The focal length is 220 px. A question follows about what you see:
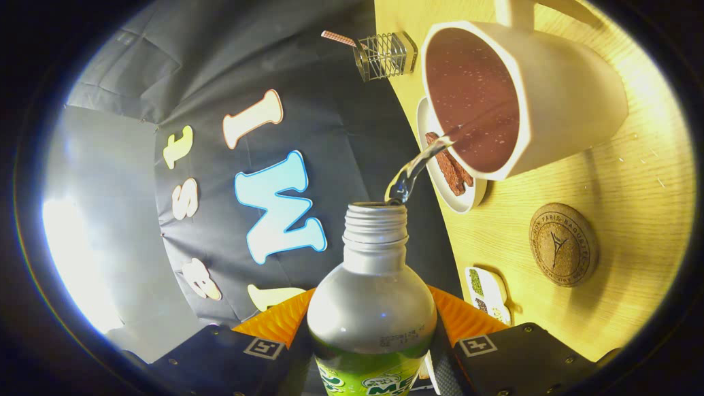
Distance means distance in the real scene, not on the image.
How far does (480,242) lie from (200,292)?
112.4 centimetres

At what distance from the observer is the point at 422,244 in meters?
0.580

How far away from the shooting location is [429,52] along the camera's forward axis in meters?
0.083

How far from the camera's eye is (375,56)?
1.119ft

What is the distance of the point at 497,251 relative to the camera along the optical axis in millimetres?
256

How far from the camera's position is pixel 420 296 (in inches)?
3.66

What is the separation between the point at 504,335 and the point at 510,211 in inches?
7.72

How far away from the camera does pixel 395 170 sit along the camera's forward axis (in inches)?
23.64

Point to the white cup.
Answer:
[569, 109]

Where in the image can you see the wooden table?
[610,307]

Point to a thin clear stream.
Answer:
[416, 171]

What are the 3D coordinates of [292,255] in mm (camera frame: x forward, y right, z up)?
(657, -189, -203)

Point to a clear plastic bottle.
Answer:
[373, 307]

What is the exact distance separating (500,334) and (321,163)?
2.073 feet

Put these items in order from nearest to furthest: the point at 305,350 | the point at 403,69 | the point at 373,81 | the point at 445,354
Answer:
the point at 445,354 < the point at 305,350 < the point at 403,69 < the point at 373,81

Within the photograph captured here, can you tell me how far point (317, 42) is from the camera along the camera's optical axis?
0.671 m

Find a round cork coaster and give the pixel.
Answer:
(562, 243)

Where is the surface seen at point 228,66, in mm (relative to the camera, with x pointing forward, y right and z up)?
(675, -542, 633)

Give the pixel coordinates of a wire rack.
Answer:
[383,54]

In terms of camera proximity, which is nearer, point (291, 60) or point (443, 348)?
point (443, 348)

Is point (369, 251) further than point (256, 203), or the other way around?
point (256, 203)

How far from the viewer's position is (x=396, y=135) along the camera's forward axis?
0.603 m

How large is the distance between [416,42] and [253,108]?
0.652 metres
